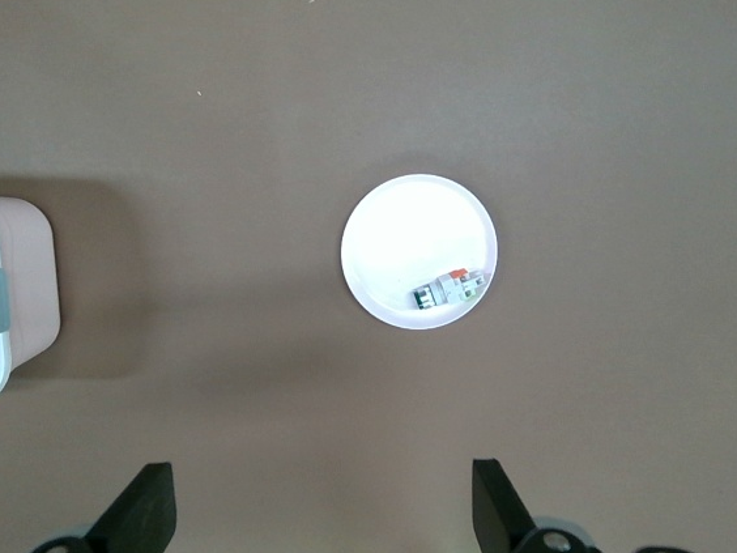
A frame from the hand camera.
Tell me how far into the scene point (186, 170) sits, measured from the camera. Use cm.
Depth: 61.0 cm.

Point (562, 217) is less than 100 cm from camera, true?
yes

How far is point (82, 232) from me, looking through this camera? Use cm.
That's 62.4 cm.

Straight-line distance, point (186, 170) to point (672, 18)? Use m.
Somewhere around 0.585 m.

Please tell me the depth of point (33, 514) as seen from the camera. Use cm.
The camera is 68.8 cm from point (33, 514).

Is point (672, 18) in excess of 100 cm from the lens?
no

